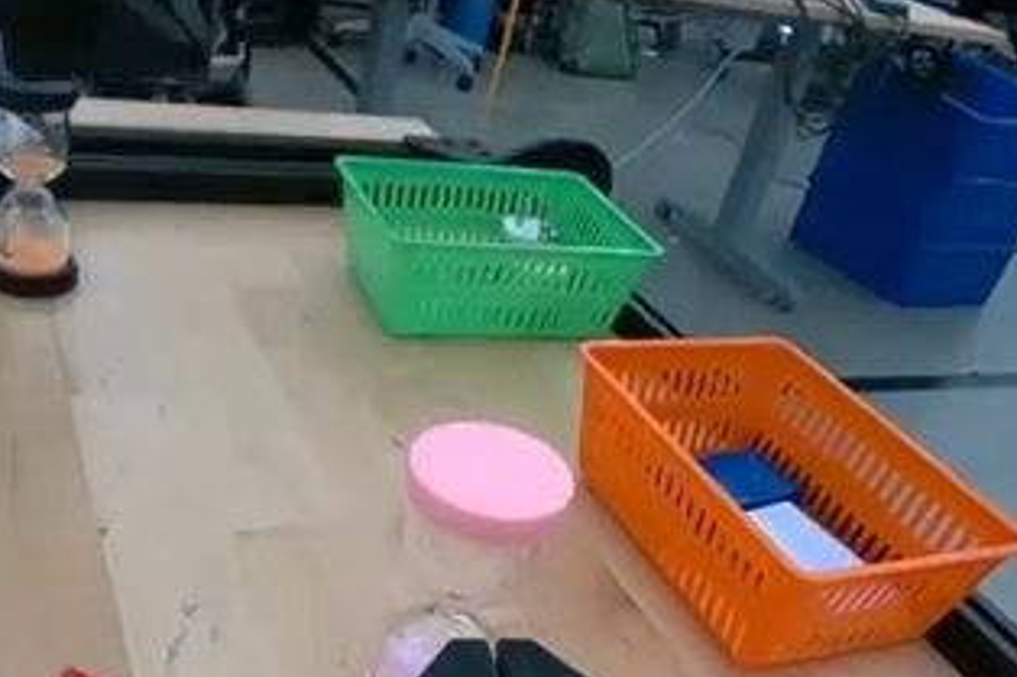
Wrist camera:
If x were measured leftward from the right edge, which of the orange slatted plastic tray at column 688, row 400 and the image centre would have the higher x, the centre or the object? The centre
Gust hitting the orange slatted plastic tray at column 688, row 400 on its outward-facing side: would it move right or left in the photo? Left
